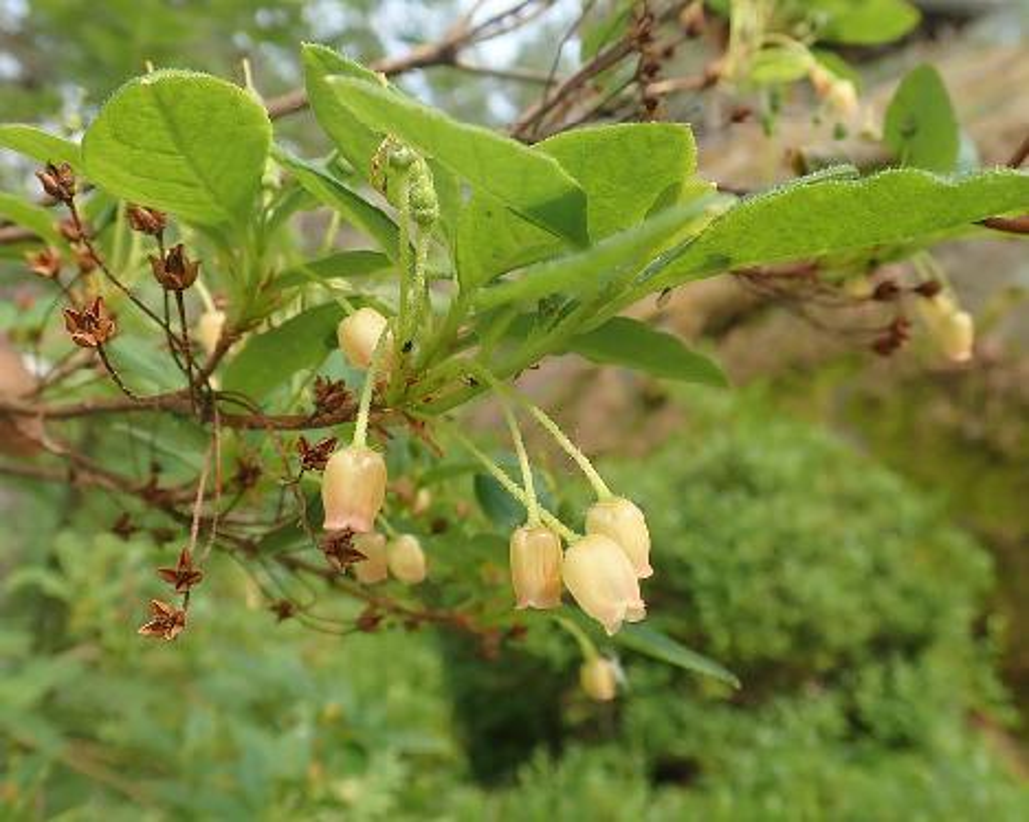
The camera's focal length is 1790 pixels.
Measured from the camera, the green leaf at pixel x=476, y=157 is 136 millimetres away.
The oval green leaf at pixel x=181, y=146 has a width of 15 millimetres.
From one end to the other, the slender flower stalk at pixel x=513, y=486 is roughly 15 millimetres.
